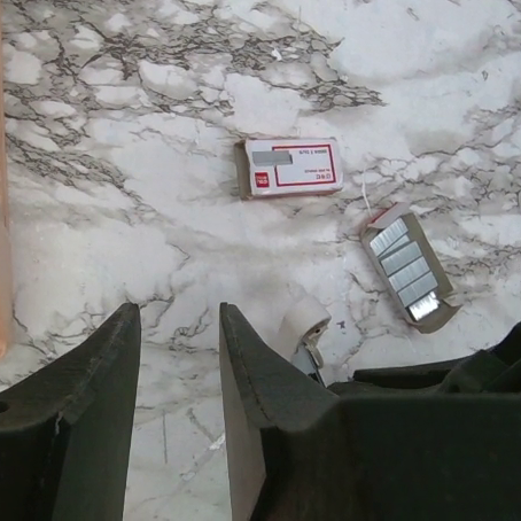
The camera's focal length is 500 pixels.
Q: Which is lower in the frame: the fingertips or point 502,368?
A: Point 502,368.
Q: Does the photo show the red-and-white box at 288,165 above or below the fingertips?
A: Above.
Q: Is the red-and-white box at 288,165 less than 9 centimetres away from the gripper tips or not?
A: No.
